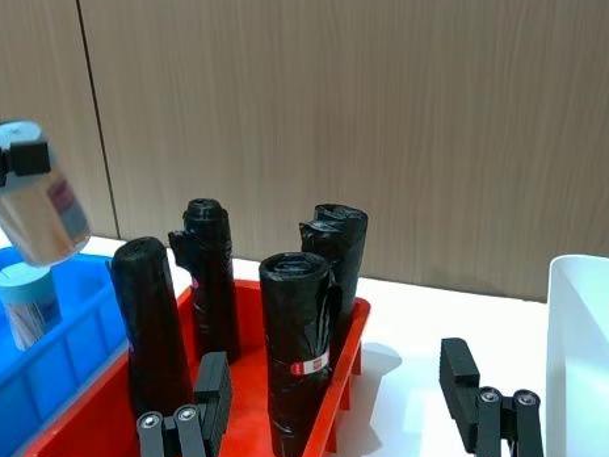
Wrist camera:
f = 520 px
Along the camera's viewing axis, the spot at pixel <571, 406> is 45.0 centimeters out.
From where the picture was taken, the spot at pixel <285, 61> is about 58.3 centimeters away.
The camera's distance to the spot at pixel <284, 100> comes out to 60.3 centimeters.
